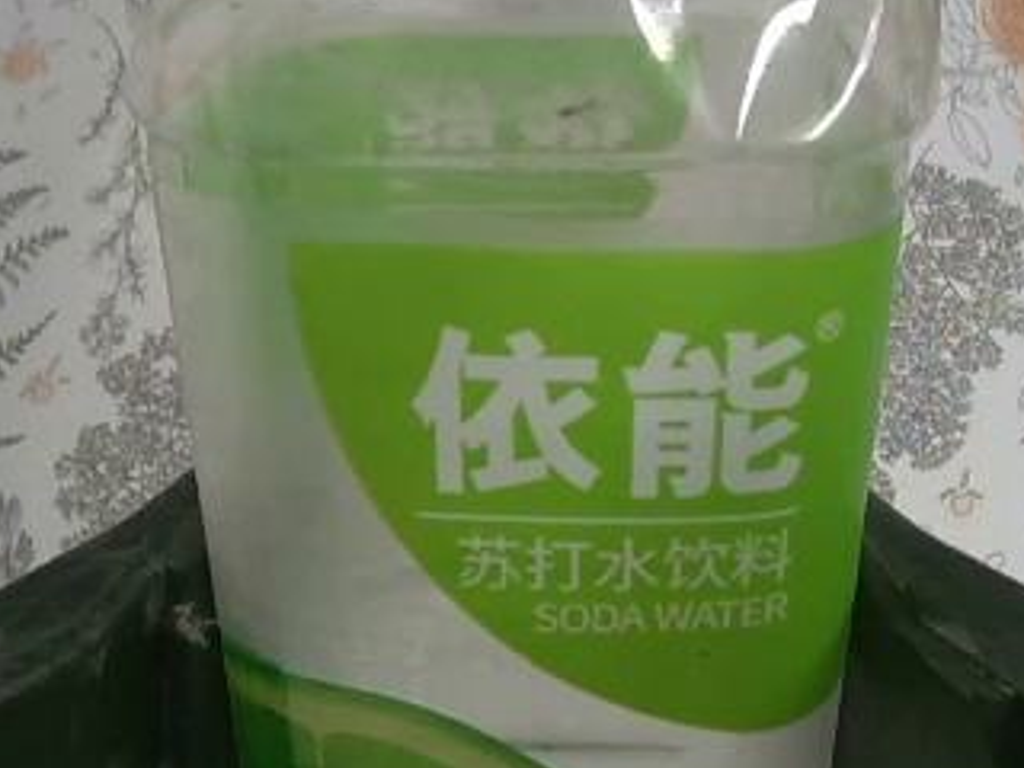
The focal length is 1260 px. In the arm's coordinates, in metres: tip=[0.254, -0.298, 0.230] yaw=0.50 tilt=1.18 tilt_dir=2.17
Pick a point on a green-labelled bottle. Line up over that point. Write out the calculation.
Green-labelled bottle: pixel (564, 424)
Where the gripper would land: (529, 455)
Offset right in the image ≈ 0.018 m
Offset up in the image ≈ -0.009 m (measured parallel to the ground, though from here the point appears above the landing spot)
Image right, in the arm's axes = (cos(yaw), sin(yaw)) = (cos(0.50), sin(0.50)) = (0.878, 0.479)
Image up, in the arm's axes = (-sin(yaw), cos(yaw)) = (-0.479, 0.878)
Move = offset right × image right + offset up × image up = 0.018 × (0.878, 0.479) + (-0.009) × (-0.479, 0.878) = (0.020, 0.001) m
Goal = tip + move = (0.254, -0.298) + (0.020, 0.001) = (0.274, -0.297) m
Length of the move = √(0.020² + 0.001²) = 0.02002 m
Already lined up (within 0.02 m)? 0.02002 ≥ 0.02, so no
